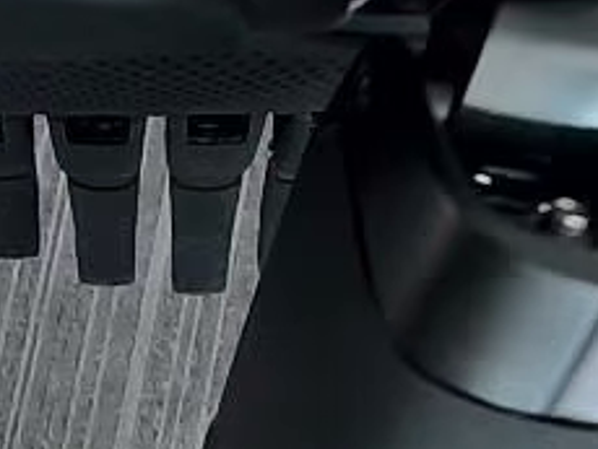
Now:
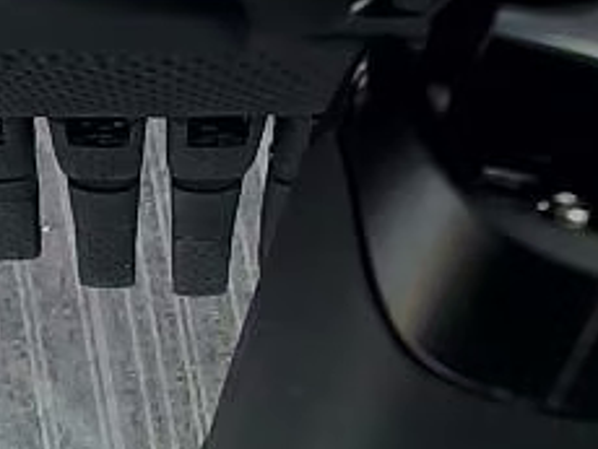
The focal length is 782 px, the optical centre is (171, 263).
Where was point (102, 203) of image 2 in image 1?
on the gripper
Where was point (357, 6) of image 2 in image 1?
on the gripper
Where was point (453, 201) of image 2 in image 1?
on the gripper
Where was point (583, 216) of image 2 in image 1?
on the gripper
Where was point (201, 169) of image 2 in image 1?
on the gripper
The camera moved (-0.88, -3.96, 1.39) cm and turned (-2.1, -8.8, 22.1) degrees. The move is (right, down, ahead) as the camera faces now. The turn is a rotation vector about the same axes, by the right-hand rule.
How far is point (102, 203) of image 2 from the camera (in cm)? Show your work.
Match in image 1: it moves with the camera, so can't triangulate
Depth by eye: about 14.7 cm
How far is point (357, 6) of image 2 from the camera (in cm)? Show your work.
Match in image 1: it moves with the camera, so can't triangulate
Depth by eye: about 5.8 cm
